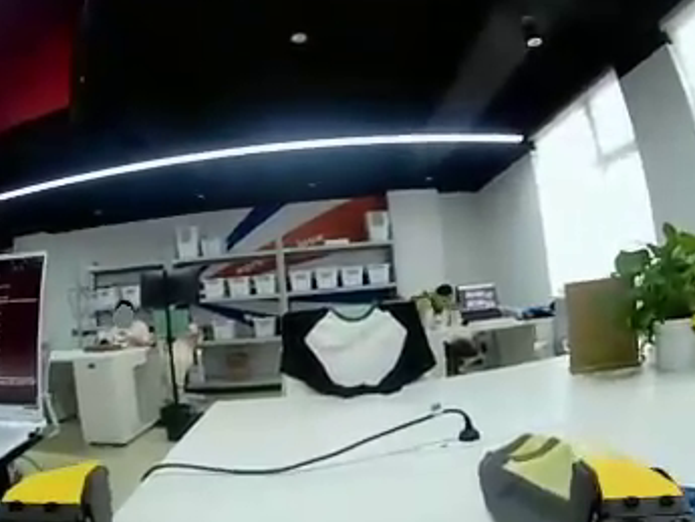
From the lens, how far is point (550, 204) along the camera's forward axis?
411.8 cm

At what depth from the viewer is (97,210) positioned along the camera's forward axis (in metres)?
5.117

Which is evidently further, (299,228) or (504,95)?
(299,228)

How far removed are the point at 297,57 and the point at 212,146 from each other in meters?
1.574

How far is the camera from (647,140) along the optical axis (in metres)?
2.482

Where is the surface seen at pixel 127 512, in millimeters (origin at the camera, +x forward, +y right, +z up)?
(421, -284, -321)

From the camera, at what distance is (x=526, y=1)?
6.992 feet

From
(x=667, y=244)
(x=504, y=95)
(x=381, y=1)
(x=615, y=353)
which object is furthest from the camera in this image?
(x=504, y=95)

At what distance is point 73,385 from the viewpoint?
3043 mm

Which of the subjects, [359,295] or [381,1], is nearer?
[381,1]

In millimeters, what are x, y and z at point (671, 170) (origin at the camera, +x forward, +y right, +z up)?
(2283, 2267, 666)

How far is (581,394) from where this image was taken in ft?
2.621

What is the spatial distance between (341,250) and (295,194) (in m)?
0.992

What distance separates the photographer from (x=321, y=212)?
553.1 cm

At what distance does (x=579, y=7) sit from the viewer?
2.120m

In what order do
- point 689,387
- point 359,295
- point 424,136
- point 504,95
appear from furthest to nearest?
1. point 359,295
2. point 424,136
3. point 504,95
4. point 689,387

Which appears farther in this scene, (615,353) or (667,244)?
(615,353)

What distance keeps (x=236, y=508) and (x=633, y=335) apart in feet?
3.444

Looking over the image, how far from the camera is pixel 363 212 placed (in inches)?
218.29

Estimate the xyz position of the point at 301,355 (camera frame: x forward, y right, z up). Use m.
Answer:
(1.265, -0.141, -0.288)

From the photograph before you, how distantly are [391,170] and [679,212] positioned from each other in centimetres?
347.1

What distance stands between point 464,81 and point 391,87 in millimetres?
605

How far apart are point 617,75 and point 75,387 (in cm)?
522.3
